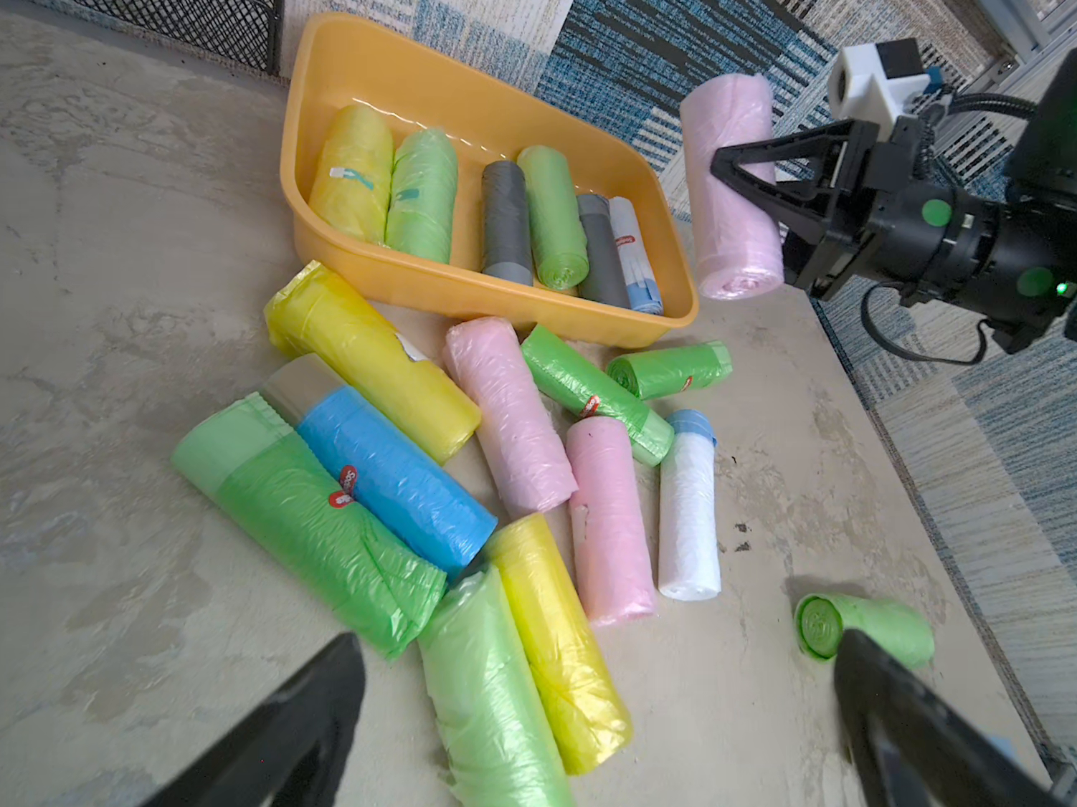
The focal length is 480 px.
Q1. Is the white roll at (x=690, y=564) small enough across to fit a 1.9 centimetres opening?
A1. nope

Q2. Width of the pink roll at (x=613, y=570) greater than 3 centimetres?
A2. yep

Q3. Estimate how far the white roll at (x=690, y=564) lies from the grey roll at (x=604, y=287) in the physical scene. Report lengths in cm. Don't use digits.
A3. twenty-four centimetres

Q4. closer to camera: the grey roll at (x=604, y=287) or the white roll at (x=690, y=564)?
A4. the white roll

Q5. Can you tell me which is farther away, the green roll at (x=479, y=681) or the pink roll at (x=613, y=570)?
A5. the pink roll

